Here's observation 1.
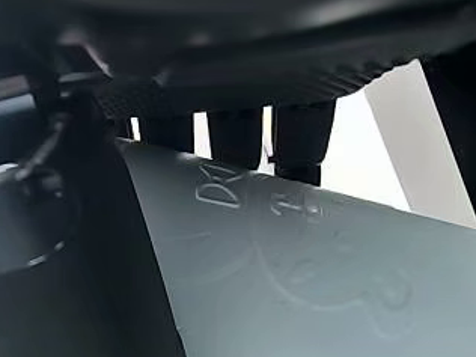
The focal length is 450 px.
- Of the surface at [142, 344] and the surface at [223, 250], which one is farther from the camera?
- the surface at [223, 250]
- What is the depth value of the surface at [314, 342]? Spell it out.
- nine centimetres
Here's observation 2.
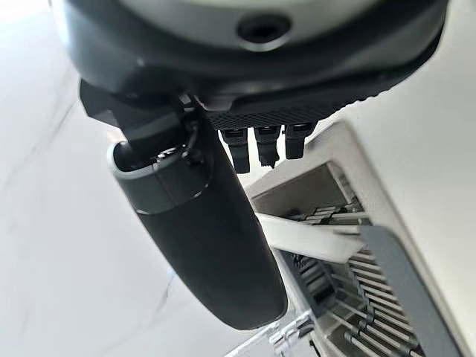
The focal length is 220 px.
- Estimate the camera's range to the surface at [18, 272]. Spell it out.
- forty-eight centimetres
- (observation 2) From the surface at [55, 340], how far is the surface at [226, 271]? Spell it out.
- sixty-four centimetres
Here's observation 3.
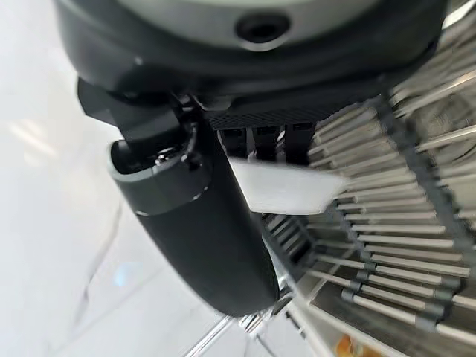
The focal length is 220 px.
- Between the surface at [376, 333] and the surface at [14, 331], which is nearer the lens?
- the surface at [376, 333]
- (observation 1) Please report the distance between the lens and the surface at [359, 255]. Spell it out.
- nine centimetres
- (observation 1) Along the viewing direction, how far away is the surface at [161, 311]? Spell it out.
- seven centimetres
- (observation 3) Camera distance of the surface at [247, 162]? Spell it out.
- thirteen centimetres
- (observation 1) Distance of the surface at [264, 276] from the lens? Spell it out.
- nine centimetres
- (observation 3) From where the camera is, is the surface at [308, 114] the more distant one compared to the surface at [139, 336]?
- no
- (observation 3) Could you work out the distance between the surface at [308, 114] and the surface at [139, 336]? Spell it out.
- forty-five centimetres
